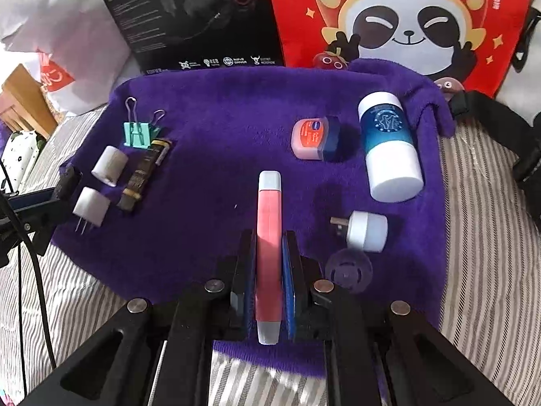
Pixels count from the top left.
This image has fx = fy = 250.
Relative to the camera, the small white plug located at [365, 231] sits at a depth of one hundred twenty-nine millimetres.
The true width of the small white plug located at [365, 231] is twenty-two millimetres.
